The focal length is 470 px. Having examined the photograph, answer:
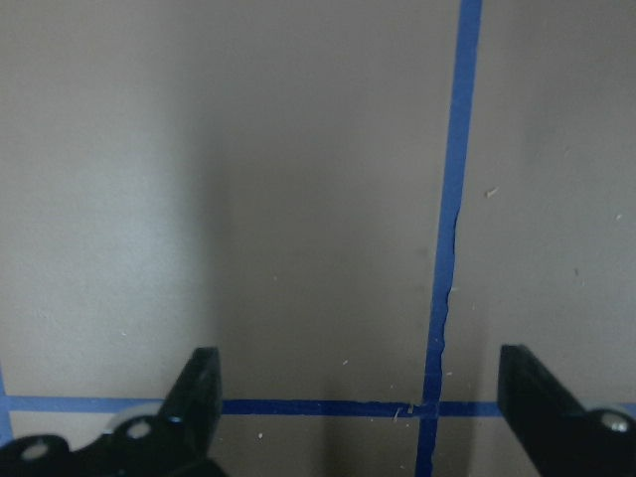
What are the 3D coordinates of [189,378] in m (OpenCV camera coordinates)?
(-0.036, 0.037, 0.123)

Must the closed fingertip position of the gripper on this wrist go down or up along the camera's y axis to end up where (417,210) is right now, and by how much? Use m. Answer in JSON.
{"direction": "up", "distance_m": 0.052}

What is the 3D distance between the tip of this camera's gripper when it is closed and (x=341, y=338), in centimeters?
8.7

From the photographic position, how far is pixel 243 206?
0.227 m

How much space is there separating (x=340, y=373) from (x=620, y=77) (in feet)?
0.648

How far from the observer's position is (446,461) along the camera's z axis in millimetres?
264

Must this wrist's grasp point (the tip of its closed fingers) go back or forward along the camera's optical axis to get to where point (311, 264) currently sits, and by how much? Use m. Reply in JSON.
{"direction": "forward", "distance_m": 0.075}

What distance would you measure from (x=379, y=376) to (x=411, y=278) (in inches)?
2.27

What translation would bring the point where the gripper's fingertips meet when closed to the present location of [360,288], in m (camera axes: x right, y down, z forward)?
(0.006, -0.012, 0.078)

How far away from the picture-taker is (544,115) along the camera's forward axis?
0.216 meters

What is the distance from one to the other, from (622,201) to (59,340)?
29.6 centimetres

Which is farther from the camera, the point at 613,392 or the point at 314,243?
the point at 613,392

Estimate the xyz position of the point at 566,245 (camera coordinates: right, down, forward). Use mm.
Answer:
(120, 4, 232)

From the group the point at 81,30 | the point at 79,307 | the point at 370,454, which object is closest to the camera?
the point at 81,30

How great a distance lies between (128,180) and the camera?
0.224 m

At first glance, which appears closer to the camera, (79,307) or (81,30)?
(81,30)

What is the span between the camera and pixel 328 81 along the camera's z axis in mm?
212

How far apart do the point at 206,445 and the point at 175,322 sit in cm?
12.5

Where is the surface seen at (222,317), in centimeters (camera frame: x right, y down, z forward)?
(-5.4, 4.2, 24.2)

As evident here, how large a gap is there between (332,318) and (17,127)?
7.00 inches

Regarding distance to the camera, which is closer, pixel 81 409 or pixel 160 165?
pixel 160 165

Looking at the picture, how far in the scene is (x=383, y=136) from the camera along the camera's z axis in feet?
0.716

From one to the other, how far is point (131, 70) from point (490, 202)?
179 mm

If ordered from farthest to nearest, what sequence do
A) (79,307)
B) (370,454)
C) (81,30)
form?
(370,454) → (79,307) → (81,30)

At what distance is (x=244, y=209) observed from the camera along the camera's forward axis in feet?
0.746

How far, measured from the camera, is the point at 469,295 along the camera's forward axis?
238 mm

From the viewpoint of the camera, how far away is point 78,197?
22.7 cm
